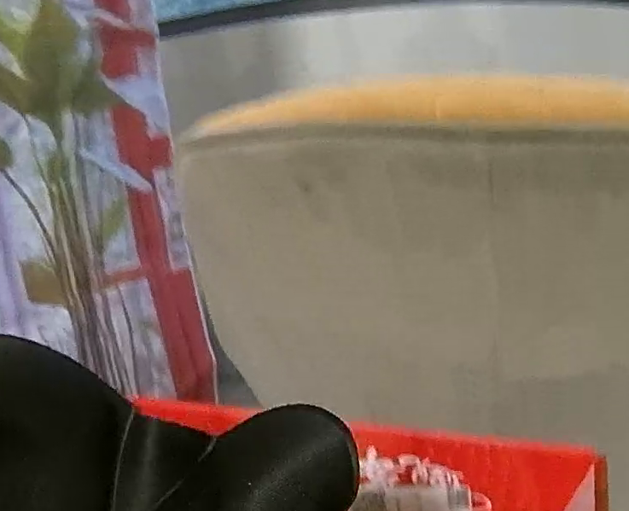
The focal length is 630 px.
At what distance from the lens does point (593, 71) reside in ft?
4.688

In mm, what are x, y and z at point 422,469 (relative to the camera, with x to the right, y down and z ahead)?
(64, 123, 352)

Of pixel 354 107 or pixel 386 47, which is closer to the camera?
pixel 354 107

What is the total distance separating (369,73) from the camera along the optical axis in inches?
62.15

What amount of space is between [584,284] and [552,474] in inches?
4.20

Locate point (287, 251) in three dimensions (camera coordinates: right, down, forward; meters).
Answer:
(-0.017, -0.003, 0.389)

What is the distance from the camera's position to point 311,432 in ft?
0.476

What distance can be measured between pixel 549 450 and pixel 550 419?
0.060 m

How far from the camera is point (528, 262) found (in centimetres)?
32.7

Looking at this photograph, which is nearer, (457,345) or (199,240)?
(457,345)

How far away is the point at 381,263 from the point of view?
0.363 meters

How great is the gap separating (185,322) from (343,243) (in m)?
0.608

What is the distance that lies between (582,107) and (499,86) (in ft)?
0.139

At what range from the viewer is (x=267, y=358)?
465mm

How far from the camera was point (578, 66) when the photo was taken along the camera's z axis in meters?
1.437

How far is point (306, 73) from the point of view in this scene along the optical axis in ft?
5.311

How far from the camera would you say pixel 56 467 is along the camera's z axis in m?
0.210

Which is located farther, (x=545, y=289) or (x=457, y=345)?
(x=457, y=345)

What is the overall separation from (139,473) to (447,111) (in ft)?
0.714

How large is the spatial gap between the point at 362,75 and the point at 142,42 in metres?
0.843

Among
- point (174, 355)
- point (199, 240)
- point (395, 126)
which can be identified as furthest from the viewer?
point (174, 355)

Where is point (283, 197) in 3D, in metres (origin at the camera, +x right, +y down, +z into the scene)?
(-0.017, -0.033, 0.364)

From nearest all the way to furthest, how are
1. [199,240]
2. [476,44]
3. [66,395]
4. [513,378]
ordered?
[66,395], [513,378], [199,240], [476,44]
